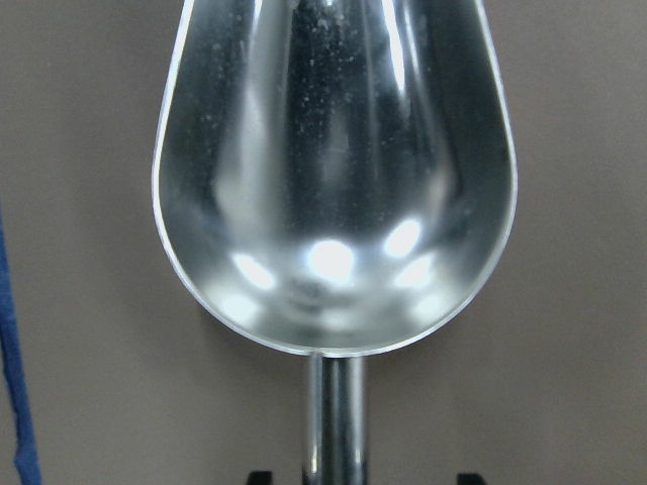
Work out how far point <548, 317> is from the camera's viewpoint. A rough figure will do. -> 17 cm
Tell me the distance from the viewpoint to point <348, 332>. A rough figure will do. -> 14 cm
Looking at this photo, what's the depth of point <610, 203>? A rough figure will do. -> 17 cm
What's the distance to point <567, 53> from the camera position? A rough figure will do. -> 17 cm
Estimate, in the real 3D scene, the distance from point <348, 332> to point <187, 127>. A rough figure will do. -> 8 cm
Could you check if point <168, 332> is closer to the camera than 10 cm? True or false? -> false
